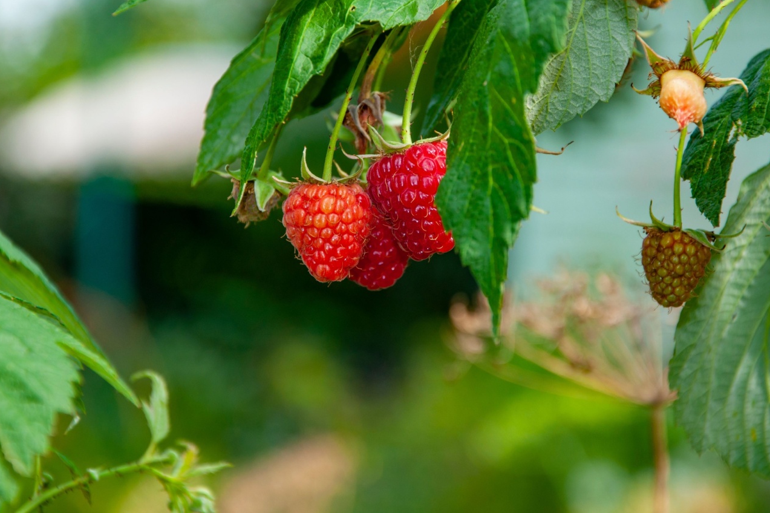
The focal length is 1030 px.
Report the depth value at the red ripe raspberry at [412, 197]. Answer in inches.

around 8.1 inches

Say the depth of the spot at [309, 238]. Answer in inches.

around 8.3 inches

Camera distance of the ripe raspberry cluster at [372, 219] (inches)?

around 8.7 inches

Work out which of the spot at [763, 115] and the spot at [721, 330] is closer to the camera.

the spot at [763, 115]

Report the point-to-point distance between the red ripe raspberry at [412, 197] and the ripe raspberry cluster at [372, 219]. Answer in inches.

around 0.8 inches

